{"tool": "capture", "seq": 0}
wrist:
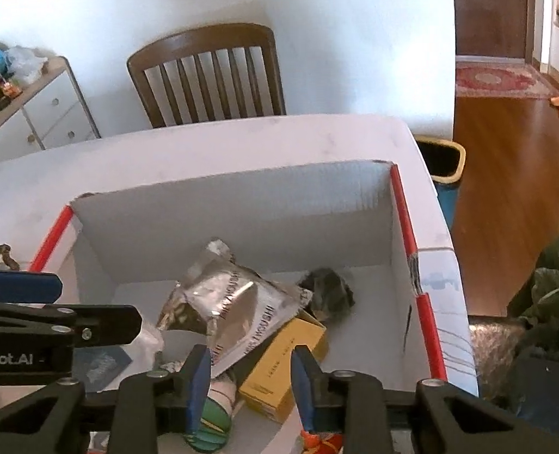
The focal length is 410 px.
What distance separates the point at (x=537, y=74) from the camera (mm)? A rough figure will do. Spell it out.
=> Two thousand two hundred seventy-eight millimetres
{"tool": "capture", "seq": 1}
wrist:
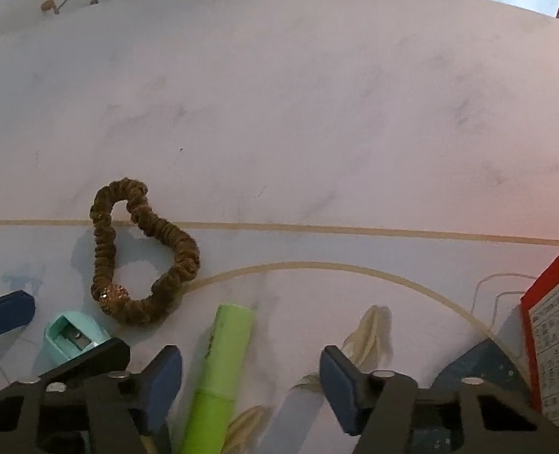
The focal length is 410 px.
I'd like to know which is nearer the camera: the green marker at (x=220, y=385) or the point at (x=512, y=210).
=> The green marker at (x=220, y=385)
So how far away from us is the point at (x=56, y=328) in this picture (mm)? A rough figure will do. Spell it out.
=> One hundred sixty-nine millimetres
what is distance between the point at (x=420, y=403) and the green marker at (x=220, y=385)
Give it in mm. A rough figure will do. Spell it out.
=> Ninety-five millimetres
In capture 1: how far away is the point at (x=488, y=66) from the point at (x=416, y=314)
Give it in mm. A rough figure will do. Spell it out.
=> Two hundred twenty millimetres
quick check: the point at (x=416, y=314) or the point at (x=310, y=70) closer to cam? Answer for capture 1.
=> The point at (x=416, y=314)
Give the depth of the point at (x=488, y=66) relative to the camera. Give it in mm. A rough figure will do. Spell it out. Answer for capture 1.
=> Two hundred seventy-five millimetres
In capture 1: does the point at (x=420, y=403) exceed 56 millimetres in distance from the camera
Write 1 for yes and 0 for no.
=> 1
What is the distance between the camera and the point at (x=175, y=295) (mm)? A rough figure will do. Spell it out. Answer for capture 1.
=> One hundred eighty-three millimetres
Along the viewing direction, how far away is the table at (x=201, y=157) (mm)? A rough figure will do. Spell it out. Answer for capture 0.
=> Five hundred fifty-six millimetres
